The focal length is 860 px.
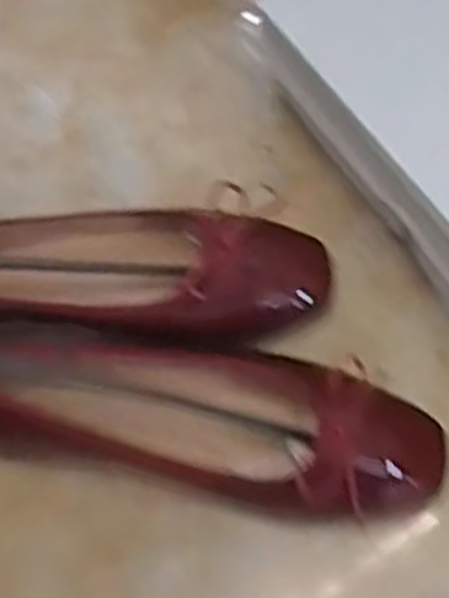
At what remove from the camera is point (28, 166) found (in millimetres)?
521

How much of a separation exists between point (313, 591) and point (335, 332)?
5.07 inches

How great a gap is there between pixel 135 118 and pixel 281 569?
27.6 centimetres

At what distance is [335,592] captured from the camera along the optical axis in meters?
0.410

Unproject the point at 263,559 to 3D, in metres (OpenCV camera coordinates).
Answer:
(0.020, 0.123, 0.421)

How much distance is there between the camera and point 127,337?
0.432 meters

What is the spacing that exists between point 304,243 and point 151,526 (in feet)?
0.524

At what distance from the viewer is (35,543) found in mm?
436

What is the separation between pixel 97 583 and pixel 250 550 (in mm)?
73

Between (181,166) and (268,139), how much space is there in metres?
0.055

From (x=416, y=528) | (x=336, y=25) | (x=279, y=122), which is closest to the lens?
(x=416, y=528)

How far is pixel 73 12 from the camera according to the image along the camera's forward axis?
22.42 inches

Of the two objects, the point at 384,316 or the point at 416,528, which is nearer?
the point at 416,528

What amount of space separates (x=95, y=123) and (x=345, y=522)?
0.278 m

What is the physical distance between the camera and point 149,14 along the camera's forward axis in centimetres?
57.1

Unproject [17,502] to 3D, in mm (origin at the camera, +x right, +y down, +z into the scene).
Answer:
(-99, 98, 443)

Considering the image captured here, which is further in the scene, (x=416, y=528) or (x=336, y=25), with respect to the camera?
(x=336, y=25)

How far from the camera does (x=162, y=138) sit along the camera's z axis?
0.525m

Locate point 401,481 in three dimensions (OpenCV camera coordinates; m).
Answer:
(0.086, 0.087, 0.414)

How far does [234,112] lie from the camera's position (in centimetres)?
52.4

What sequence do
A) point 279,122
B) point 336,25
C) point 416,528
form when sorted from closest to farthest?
point 416,528, point 336,25, point 279,122

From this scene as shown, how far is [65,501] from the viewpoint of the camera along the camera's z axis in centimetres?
44.3
